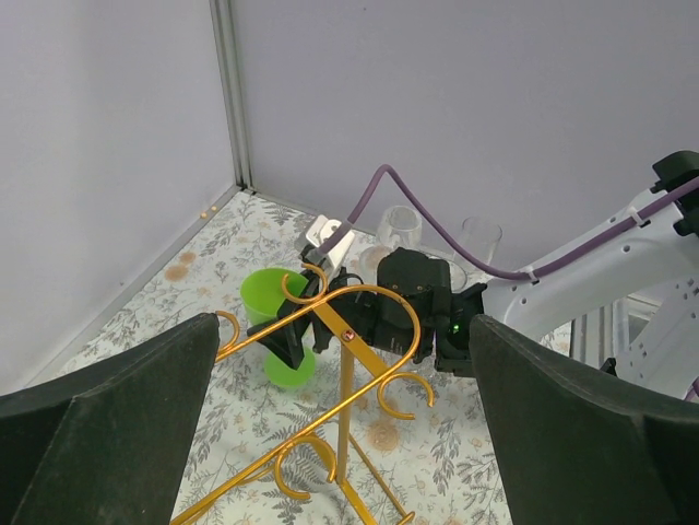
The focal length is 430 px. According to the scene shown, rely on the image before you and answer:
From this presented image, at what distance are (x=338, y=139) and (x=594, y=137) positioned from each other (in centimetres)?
43.5

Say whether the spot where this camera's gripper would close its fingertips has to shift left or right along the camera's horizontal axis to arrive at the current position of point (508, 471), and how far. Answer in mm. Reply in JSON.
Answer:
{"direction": "right", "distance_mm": 46}

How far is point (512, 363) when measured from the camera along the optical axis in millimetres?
112

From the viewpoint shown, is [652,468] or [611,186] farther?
[611,186]

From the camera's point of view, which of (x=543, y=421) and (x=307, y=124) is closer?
(x=543, y=421)

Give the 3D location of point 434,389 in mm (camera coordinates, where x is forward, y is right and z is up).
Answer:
(633, 122, -181)

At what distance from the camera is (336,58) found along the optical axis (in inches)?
27.88

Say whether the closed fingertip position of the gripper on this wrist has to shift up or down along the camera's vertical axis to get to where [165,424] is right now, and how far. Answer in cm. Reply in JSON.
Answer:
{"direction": "down", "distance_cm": 2.1}

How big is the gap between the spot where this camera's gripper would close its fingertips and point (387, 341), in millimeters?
301

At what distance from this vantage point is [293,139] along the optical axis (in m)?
0.86

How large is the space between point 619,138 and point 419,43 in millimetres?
330

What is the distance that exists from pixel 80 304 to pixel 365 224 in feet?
1.74

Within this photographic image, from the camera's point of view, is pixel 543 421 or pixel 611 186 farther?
pixel 611 186

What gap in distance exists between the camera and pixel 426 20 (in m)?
0.62

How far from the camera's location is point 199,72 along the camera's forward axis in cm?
73.5

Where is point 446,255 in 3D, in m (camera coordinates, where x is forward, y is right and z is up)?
(0.834, 0.184, 0.025)

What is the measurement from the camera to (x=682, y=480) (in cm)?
5.7

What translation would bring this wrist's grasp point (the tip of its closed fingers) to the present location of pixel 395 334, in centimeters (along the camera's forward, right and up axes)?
(28.4, 4.8, -4.8)

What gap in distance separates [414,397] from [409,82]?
1.626ft

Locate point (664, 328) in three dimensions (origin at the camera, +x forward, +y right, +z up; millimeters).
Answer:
(411, 306, -59)

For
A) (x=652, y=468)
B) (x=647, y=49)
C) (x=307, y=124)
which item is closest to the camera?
(x=652, y=468)

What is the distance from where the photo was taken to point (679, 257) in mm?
322

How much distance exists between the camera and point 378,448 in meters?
0.57

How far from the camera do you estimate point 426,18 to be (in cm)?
61.4

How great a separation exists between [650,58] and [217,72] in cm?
68.6

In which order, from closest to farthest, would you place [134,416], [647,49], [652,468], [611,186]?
1. [652,468]
2. [134,416]
3. [647,49]
4. [611,186]

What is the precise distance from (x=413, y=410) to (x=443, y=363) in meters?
0.21
